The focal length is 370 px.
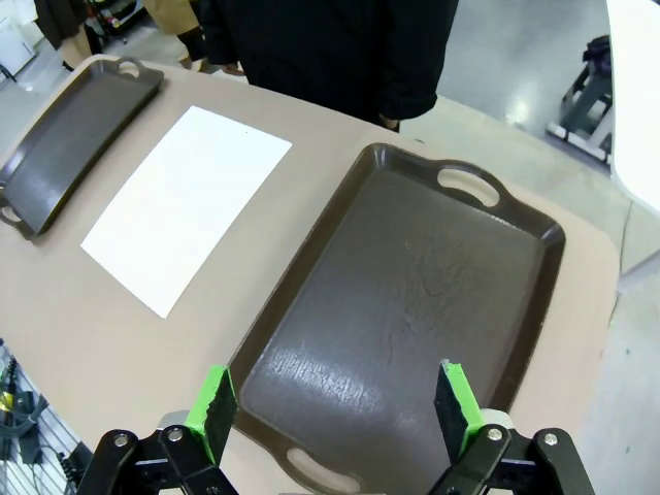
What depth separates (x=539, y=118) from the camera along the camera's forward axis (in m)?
1.704

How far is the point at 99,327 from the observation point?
43.4 cm

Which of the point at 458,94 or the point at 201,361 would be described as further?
the point at 458,94

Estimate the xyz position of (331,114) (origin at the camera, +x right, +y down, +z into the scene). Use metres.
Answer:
(-0.002, -0.219, 0.536)

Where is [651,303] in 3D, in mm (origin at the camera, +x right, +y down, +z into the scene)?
(1464, 203, 1250)

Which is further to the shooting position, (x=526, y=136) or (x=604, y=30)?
(x=604, y=30)

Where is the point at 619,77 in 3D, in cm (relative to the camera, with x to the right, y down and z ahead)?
(64.2, -40.7, 58.0)

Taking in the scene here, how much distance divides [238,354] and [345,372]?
0.118 metres

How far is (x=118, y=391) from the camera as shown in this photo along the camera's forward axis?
1.316 feet

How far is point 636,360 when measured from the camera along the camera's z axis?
1172 mm

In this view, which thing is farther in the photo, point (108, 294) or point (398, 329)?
point (108, 294)

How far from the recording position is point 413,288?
16.60 inches

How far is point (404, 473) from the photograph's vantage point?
34.5 centimetres

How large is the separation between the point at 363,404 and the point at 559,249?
30.2 centimetres

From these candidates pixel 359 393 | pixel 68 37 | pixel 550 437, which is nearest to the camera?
pixel 550 437

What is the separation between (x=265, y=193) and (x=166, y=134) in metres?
0.229

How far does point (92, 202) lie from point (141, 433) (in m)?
0.371

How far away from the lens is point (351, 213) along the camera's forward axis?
0.464 m

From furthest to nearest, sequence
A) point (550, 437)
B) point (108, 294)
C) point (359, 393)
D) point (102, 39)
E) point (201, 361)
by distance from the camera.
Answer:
1. point (102, 39)
2. point (108, 294)
3. point (201, 361)
4. point (359, 393)
5. point (550, 437)

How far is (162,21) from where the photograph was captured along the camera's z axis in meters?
1.523

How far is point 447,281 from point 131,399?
0.415 meters

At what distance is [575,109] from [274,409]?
2.009 meters

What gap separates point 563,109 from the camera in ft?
5.629
